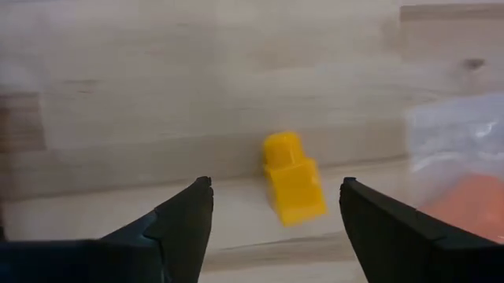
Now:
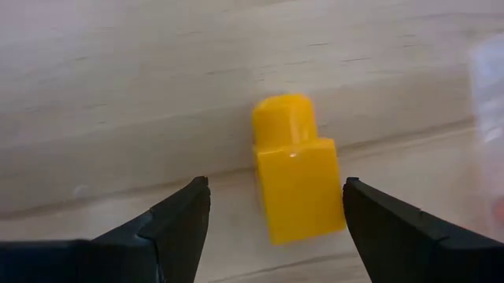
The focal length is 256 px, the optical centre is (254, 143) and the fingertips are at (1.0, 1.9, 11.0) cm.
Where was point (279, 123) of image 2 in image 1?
[283, 151]
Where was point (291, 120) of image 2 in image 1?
[290, 149]
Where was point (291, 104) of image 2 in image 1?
[289, 140]
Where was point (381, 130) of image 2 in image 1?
[345, 157]
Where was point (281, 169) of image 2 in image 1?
[286, 179]
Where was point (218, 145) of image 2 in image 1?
[238, 160]
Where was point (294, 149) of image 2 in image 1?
[293, 167]
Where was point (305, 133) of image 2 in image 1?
[298, 157]
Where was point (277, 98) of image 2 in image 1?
[279, 135]
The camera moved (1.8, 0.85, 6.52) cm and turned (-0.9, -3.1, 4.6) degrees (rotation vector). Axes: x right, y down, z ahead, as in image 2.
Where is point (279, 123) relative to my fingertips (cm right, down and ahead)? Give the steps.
In image 1: (283, 151)
Lens distortion: small
Without the rotation = (283, 151) rotated by (0.9, 3.1, -4.6) degrees = (297, 144)
Disparity in y = 144 - 123 = 21 px
Pixels from centre = 144 - 143 = 1 px
Depth = (focal length * move down - pixels from centre * move ahead) / disparity = (256 * 0.85 - 1 * 6.52) / 21 = (217.6 - 6.52) / 21 = 211.08 / 21 = 10.1 cm
Right of the camera = (x - centre x) * depth / focal length = (279 - 254) * 10.1 / 256 = 1.0 cm
Down from the camera = (y - centre y) * depth / focal length = (123 - 143) * 10.1 / 256 = -0.8 cm
From the fingertips = (right, down, depth) - fingertips = (1.0, -0.8, 10.1) - (1.0, 1.9, 11.0) = (0.0, -2.7, -0.9) cm
Between the fingers? no
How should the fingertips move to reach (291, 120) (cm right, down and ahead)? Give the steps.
In image 1: (290, 149)
Lens distortion: small, but the point shifts too little to triangulate reliably
Depth ≈ 10.4 cm
Right of the camera = (x - centre x) * depth / focal length = (291 - 254) * 10.4 / 256 = 1.5 cm
Down from the camera = (y - centre y) * depth / focal length = (120 - 143) * 10.4 / 256 = -0.9 cm
From the fingertips = (right, down, depth) - fingertips = (1.5, -0.9, 10.4) - (1.0, 1.9, 11.0) = (0.5, -2.8, -0.6) cm
Between the fingers? no
